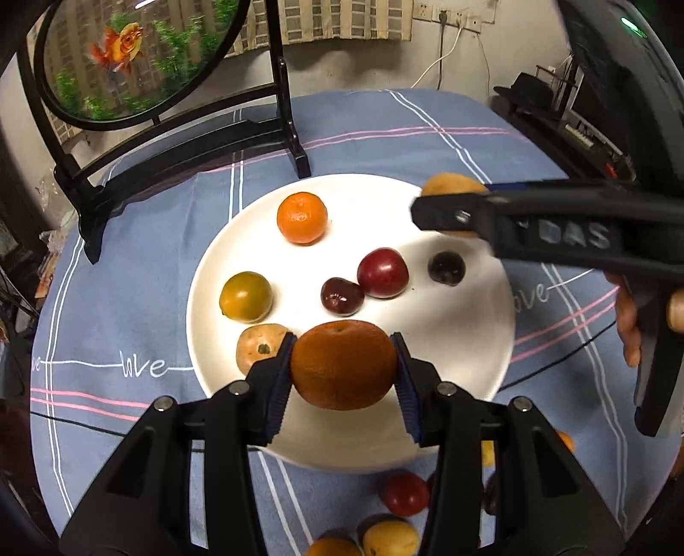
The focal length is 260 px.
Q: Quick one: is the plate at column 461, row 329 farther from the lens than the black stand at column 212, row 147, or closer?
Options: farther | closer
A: closer
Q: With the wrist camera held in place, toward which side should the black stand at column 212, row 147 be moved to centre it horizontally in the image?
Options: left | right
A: right
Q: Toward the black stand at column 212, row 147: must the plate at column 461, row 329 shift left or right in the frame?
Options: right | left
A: left
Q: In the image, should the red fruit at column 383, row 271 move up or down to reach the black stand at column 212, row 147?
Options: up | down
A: up
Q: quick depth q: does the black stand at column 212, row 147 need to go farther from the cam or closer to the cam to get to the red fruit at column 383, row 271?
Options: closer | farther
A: closer
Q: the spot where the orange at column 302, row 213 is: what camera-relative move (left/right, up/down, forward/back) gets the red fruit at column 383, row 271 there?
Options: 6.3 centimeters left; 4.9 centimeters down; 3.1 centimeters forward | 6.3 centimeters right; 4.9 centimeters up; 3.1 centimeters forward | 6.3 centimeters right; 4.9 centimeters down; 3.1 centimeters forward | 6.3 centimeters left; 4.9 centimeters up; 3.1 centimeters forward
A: 6.3 centimeters left; 4.9 centimeters up; 3.1 centimeters forward
